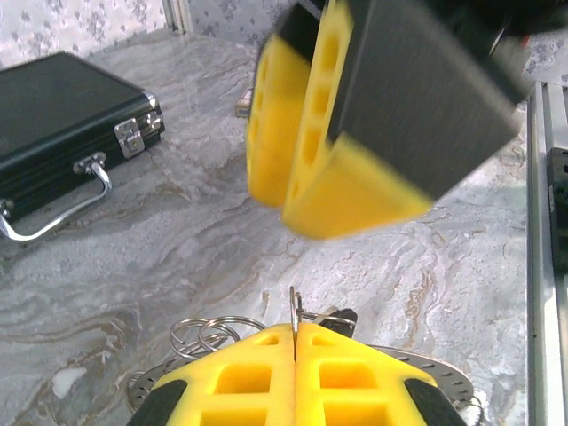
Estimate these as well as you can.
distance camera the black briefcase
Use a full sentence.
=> The photo places the black briefcase at a depth of 13.8 inches.
